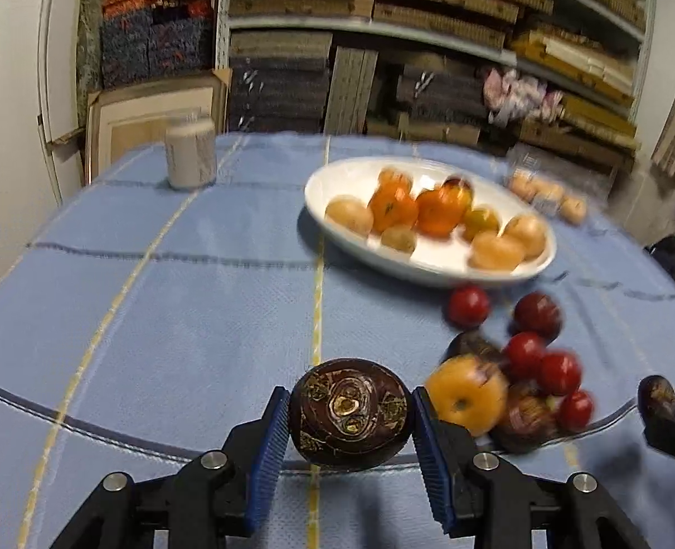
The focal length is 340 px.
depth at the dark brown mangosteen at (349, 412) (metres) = 0.103
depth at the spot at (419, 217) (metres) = 0.315
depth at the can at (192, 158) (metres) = 0.372
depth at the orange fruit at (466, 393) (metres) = 0.149
